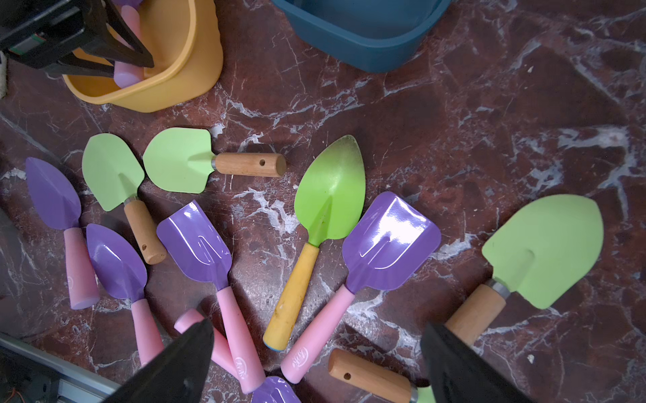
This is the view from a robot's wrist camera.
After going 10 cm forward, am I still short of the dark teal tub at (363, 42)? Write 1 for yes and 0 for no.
1

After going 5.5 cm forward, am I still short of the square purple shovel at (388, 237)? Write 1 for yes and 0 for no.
1

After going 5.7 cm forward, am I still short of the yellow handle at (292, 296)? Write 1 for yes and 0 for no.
1

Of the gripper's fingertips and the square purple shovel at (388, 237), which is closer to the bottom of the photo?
the gripper's fingertips

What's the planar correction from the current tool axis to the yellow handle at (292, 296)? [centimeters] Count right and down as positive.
[-2.5, 9.3]

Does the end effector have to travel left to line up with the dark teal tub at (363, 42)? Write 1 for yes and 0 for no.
0

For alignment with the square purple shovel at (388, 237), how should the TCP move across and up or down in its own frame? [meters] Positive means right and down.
[0.069, 0.039]

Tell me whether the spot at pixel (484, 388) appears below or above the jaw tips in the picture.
below

